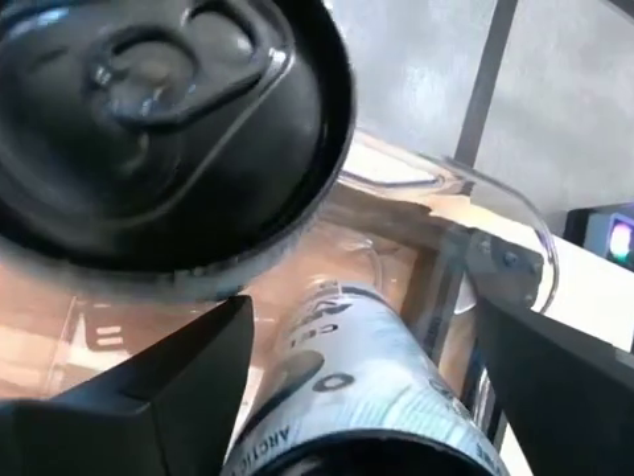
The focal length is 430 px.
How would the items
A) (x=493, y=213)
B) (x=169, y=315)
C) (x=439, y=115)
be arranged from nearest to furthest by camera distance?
(x=169, y=315) < (x=493, y=213) < (x=439, y=115)

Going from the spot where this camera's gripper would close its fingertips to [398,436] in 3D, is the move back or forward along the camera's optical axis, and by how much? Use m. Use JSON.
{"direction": "back", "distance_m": 0.044}

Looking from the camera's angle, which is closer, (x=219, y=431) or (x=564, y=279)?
(x=219, y=431)

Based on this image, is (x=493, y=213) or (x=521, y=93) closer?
(x=493, y=213)

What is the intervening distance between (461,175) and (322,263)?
0.097 metres

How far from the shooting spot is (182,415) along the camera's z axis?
0.218 feet

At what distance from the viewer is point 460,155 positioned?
3.989 ft

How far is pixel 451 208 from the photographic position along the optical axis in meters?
0.232

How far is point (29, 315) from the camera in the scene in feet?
0.616

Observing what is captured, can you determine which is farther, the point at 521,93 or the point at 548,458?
the point at 521,93

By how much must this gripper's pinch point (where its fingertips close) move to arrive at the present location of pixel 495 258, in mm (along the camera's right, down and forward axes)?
(87, -7, 127)

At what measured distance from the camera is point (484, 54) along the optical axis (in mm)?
1264

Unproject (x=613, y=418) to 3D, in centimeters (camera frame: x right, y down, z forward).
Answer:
(4.3, 2.6, 6.0)

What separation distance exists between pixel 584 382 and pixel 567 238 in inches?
56.89

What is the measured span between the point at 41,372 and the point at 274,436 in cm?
16.4

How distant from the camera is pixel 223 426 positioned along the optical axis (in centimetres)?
8.5

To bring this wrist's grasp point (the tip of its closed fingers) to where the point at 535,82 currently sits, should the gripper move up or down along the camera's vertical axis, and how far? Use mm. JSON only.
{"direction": "up", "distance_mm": 509}

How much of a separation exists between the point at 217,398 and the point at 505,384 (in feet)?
0.196

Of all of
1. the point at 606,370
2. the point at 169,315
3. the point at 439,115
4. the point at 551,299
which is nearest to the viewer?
the point at 606,370

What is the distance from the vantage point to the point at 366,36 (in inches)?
45.09

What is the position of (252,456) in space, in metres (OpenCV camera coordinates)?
(-0.011, 0.037, 0.073)

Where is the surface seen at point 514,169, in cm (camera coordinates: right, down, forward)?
(60.0, -20.6, 127.2)

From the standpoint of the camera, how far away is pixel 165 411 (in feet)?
0.202

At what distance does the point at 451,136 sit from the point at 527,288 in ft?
3.448

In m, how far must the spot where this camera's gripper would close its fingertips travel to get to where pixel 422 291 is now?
0.138

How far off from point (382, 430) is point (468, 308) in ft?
0.607

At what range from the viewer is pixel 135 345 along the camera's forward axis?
7.84 inches
